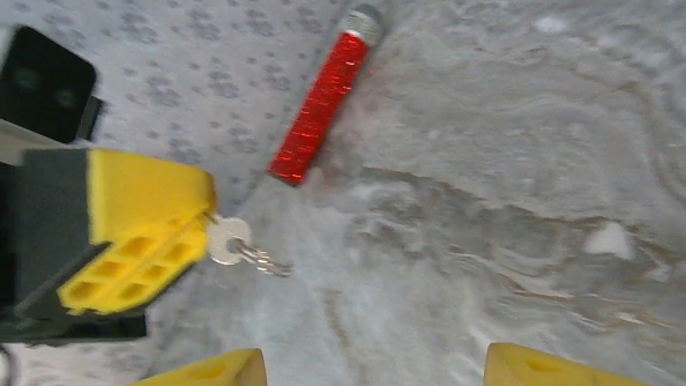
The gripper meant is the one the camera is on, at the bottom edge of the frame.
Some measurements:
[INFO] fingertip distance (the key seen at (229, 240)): 79 mm
